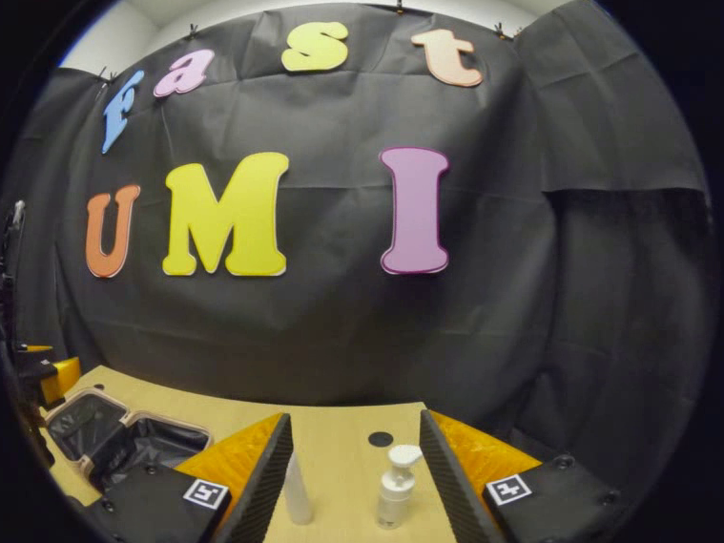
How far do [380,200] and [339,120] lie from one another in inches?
10.43

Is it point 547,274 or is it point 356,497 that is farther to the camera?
point 547,274

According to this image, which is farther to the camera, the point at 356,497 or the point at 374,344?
the point at 374,344

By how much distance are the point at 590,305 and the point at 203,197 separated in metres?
1.070

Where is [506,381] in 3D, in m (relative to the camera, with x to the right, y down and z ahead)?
(0.418, 0.353, 0.733)

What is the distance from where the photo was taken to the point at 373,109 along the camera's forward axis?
0.652 m

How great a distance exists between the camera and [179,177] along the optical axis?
2.108 ft

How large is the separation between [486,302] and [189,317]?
0.753 metres

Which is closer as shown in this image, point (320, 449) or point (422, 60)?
point (320, 449)

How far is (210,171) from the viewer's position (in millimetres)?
653

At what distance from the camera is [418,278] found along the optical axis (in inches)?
26.59

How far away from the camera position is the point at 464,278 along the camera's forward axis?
694mm

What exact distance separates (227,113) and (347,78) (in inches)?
13.45

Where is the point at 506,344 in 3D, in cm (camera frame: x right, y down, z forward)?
(39.1, 21.8, 71.5)

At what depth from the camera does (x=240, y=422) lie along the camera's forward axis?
565 mm

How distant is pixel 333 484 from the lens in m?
0.388

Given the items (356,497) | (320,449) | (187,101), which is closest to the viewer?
(356,497)

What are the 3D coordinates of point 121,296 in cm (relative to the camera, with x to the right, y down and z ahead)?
(-68.3, 7.2, 64.3)

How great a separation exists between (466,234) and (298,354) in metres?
0.518

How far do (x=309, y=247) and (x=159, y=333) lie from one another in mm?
488

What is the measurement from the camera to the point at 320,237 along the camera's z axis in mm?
649

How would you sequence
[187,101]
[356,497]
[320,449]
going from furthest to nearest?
[187,101] > [320,449] > [356,497]

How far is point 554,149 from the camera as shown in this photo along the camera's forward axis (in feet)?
2.273
